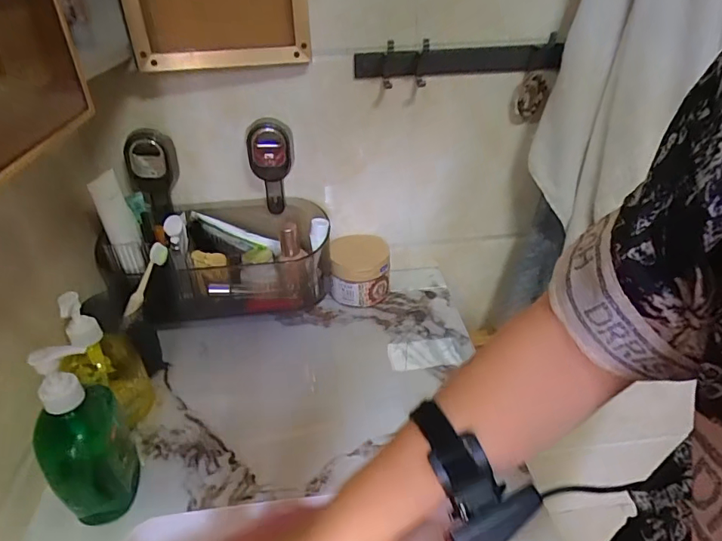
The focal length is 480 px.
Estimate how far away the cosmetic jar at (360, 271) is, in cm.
75.3
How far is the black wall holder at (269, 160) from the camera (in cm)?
70.6
